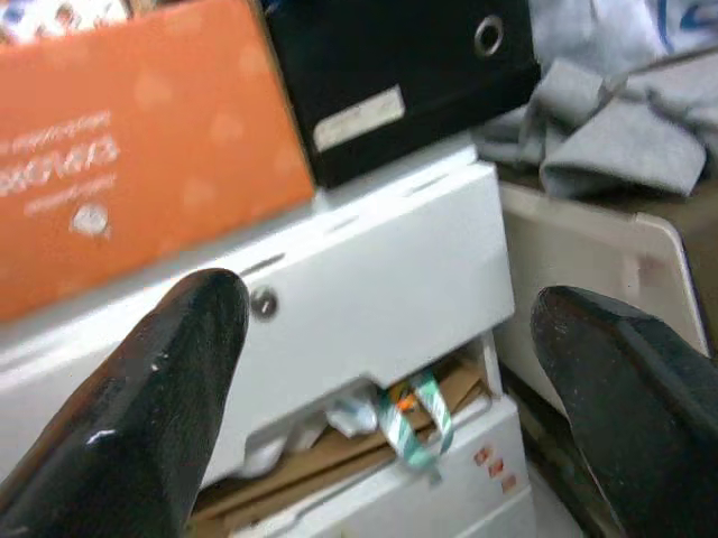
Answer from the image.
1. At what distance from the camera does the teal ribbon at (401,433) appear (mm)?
449 millimeters.
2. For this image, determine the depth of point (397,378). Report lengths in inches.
16.0 inches.
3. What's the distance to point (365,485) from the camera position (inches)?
18.5 inches.
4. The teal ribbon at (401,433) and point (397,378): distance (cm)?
7.7 centimeters.
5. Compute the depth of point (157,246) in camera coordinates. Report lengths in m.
0.299 meters.
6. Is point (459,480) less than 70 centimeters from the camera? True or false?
True.
